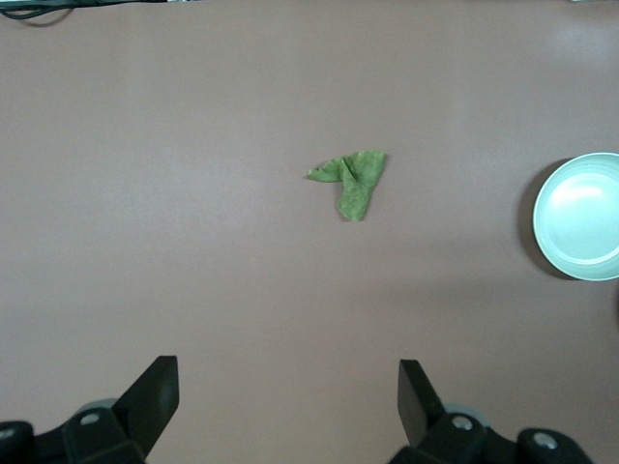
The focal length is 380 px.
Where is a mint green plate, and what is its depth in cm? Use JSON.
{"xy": [576, 205], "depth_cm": 58.9}
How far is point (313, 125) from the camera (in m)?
0.604
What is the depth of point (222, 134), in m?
0.609
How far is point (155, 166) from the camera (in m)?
0.616
